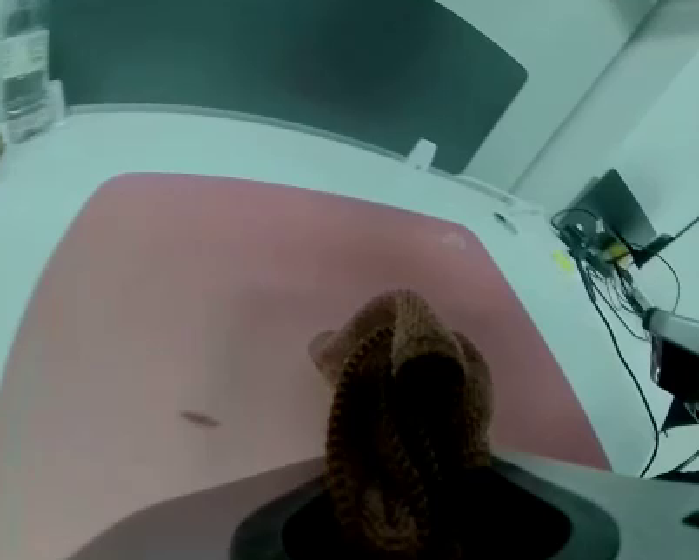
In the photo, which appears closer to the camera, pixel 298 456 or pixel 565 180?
pixel 298 456

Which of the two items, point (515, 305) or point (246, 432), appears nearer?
point (246, 432)

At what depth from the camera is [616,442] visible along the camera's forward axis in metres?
0.158

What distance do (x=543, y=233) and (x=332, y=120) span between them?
0.477 metres

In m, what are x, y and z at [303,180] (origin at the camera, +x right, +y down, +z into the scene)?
(-0.054, -0.112, 0.302)

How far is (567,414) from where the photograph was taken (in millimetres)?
171

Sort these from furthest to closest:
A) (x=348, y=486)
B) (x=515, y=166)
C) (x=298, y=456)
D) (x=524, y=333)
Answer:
(x=515, y=166) > (x=524, y=333) > (x=298, y=456) > (x=348, y=486)

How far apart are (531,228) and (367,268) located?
1.597ft

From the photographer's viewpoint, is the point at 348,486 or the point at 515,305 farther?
the point at 515,305

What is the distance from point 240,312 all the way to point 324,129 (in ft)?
1.141

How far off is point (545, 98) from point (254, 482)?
988mm

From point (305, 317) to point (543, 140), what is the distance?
3.140ft

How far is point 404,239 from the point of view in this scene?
11.04 inches

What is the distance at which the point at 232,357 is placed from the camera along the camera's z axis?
5.63 inches

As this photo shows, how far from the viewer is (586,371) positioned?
0.229 metres

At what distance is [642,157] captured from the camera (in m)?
0.477

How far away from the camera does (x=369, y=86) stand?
14.03 inches

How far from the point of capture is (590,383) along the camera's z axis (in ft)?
0.702

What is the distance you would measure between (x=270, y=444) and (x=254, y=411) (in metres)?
0.019

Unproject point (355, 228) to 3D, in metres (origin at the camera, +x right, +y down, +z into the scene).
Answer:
(0.005, -0.051, 0.266)

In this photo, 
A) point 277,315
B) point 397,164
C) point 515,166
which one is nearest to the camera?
point 277,315

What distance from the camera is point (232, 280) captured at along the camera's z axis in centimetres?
17.9

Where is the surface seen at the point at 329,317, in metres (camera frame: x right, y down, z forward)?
(-0.014, 0.025, 0.181)
